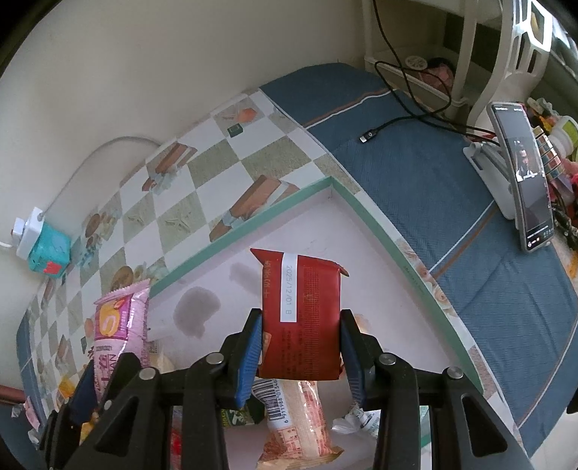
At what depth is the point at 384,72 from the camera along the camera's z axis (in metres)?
0.323

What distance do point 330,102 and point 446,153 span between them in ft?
0.578

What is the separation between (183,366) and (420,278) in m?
0.224

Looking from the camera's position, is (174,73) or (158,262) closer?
(158,262)

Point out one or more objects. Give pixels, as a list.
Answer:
- phone (528,176)

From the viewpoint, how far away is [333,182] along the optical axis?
8.00 inches

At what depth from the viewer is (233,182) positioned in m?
0.261

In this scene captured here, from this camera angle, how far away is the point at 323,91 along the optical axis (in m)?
0.314

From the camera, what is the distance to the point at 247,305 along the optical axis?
0.195 metres

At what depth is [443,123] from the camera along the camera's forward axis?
0.805 ft

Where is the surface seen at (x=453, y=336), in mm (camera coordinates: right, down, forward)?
(123, 74, 129)

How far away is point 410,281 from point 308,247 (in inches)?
3.65

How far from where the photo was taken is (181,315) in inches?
7.98

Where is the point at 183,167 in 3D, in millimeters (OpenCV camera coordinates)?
(-152, -99, 299)

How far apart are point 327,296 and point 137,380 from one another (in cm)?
9.2

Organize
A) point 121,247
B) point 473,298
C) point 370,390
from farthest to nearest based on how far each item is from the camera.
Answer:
point 121,247
point 473,298
point 370,390

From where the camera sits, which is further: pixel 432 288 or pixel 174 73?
pixel 174 73

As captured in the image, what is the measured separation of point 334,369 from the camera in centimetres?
9.6
